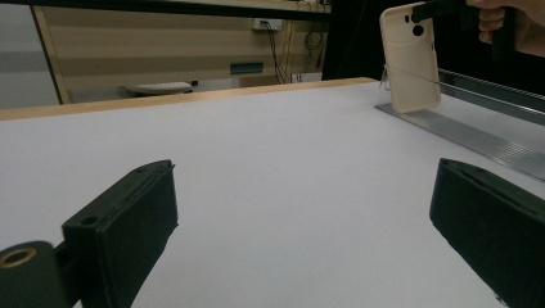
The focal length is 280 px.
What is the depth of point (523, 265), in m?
0.06
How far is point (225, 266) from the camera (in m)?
0.18
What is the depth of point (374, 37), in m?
1.28
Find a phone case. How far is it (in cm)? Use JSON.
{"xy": [408, 35], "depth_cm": 46.6}
